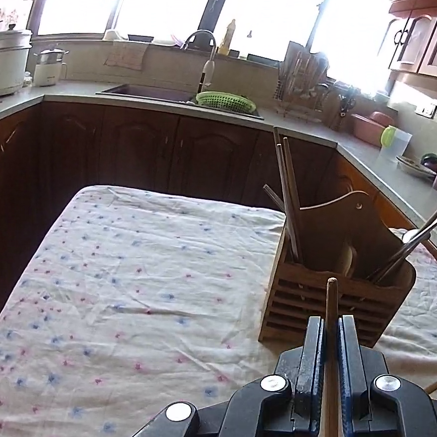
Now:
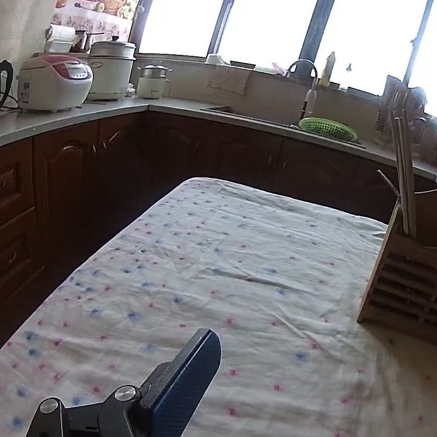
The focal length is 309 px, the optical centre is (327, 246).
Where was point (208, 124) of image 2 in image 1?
[103, 109]
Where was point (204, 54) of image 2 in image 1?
[102, 30]
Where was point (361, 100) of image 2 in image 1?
[261, 68]
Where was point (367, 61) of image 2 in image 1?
[270, 27]
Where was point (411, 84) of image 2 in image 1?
[313, 49]
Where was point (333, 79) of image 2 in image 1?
[232, 47]
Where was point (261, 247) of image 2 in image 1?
[157, 267]
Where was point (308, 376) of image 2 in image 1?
hidden
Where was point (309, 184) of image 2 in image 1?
[207, 161]
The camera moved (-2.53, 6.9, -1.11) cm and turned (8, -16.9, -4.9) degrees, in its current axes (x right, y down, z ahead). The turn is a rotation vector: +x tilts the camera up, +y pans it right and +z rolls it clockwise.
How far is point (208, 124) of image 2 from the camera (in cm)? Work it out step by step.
Same point in image 1: (103, 109)
Lens distortion: too large to triangulate
Depth by eye ≈ 123.0 cm
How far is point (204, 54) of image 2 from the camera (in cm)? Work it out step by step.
Same point in image 1: (102, 30)
Lens distortion: too large to triangulate
Depth by eye ≈ 167.5 cm
